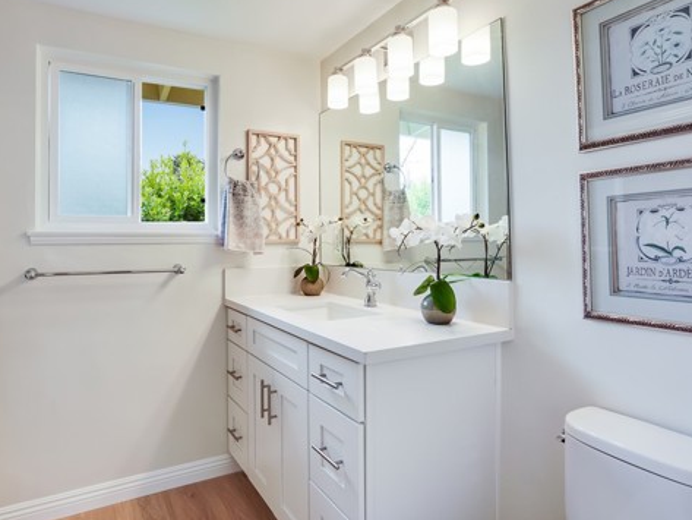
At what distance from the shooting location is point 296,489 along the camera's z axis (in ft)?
5.11

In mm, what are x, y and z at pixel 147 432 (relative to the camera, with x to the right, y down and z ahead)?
(-947, 816, 2065)

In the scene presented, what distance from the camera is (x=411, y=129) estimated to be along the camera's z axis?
1.85m

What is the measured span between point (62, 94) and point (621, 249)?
7.43 feet

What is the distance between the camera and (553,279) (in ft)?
4.47

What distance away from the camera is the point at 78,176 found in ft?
6.42

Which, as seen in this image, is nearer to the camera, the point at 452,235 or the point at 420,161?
the point at 452,235

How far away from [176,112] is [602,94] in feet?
6.13

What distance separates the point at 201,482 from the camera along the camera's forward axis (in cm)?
217

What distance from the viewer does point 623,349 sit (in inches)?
47.5

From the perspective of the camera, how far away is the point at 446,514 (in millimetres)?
1367

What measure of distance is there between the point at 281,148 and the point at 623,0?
159cm

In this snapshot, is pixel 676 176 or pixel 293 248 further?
pixel 293 248

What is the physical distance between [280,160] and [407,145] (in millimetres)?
764

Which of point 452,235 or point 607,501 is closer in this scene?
point 607,501

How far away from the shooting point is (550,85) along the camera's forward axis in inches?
53.4

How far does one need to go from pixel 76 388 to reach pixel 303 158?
1563mm

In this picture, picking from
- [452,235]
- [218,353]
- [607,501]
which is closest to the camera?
[607,501]

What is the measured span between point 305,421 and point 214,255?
103 cm

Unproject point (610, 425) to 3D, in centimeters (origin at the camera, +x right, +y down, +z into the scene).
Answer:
(65, 41, 113)

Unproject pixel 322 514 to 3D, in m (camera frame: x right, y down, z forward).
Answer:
(-0.08, 0.80, 1.40)

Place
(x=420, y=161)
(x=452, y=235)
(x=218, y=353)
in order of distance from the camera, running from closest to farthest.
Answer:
1. (x=452, y=235)
2. (x=420, y=161)
3. (x=218, y=353)

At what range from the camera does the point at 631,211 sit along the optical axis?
1178mm
